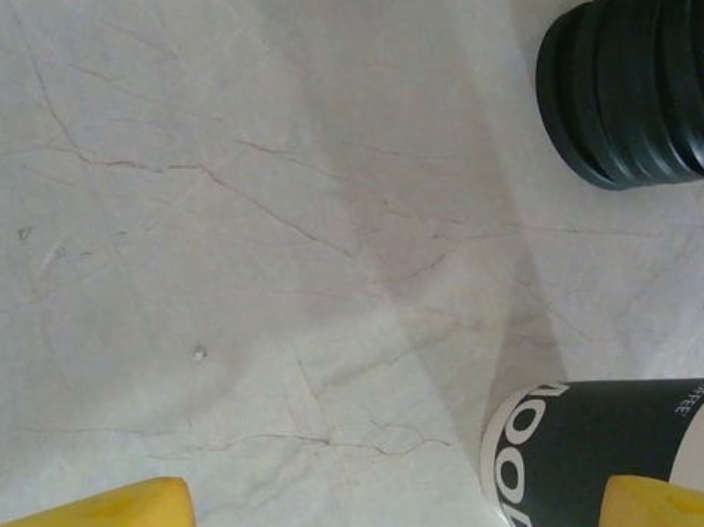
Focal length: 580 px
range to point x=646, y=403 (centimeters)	17.0
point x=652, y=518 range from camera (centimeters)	7.2
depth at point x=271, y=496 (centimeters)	19.4
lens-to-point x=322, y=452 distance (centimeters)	20.3
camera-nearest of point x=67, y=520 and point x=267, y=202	point x=67, y=520
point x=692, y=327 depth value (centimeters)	29.1
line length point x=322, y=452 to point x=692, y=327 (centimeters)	21.1
